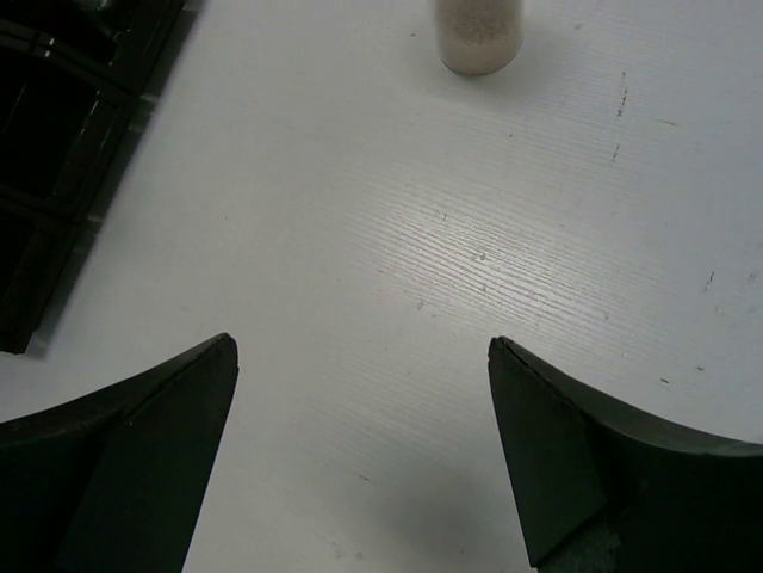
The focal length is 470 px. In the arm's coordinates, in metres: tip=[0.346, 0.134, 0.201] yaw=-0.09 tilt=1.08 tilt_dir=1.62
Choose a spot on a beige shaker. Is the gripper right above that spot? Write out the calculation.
Beige shaker: pixel (477, 30)
Where the gripper would land: (442, 362)
Error right in the image: about 0.035 m
Error up in the image: about 0.214 m
Image right, in the arm's axes = (cos(yaw), sin(yaw)) = (cos(-0.09), sin(-0.09)) = (0.996, -0.090)
Image up, in the arm's axes = (-sin(yaw), cos(yaw)) = (0.090, 0.996)
Move = error right * image right + error up * image up = 0.035 * (0.996, -0.090) + 0.214 * (0.090, 0.996) = (0.054, 0.210) m
Target = tip + move = (0.346, 0.134) + (0.054, 0.210) = (0.400, 0.344) m
Distance to move = sqrt(0.054^2 + 0.210^2) = 0.217 m
Lined up (within 0.02 m)? 0.217 >= 0.02, so no
